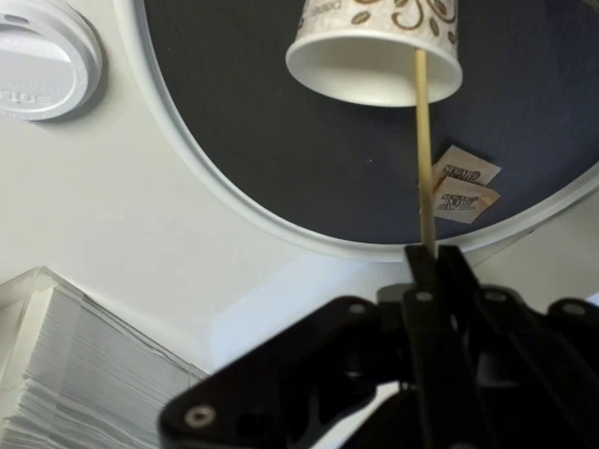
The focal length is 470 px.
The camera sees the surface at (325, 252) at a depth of 445 mm.
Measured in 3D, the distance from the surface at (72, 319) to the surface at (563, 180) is 485 mm.
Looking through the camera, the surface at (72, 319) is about 463 mm away.
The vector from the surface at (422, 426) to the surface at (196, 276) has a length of 430 mm.
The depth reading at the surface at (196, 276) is 486 mm.
